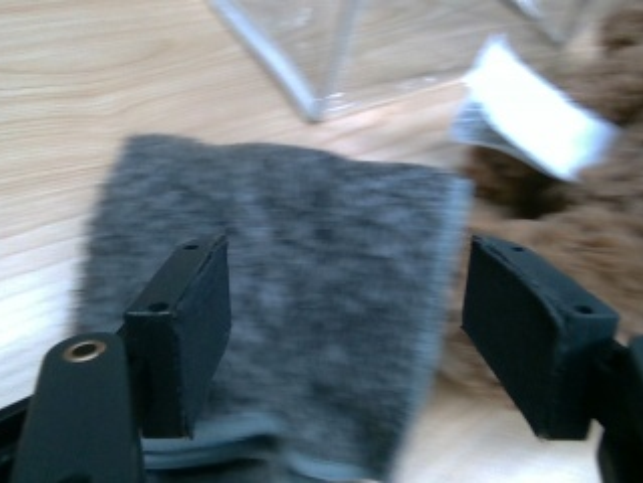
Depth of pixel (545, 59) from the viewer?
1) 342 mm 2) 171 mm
1) 342 mm
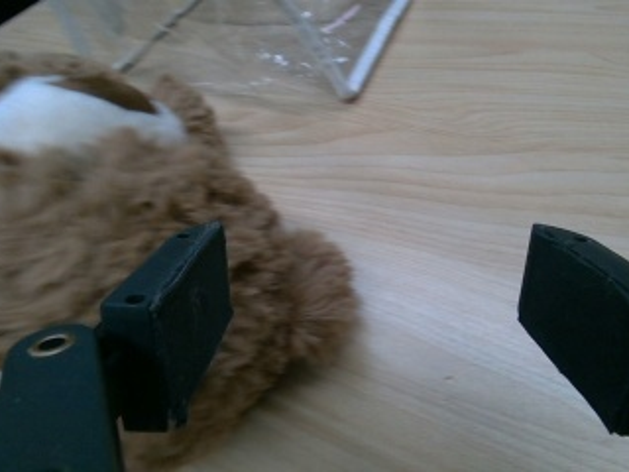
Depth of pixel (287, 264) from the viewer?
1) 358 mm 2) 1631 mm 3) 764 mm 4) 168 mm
4) 168 mm
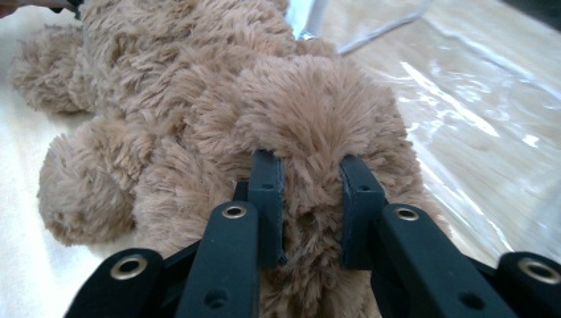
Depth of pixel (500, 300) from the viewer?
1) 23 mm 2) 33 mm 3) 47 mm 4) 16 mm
3) 47 mm
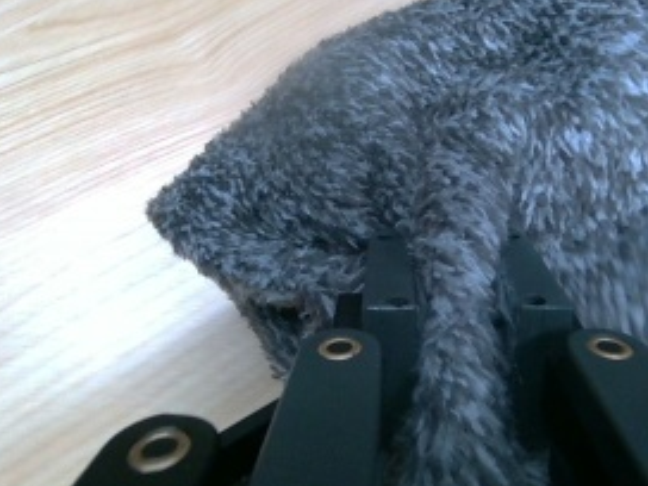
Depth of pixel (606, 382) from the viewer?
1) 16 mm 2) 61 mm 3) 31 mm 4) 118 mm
2) 61 mm
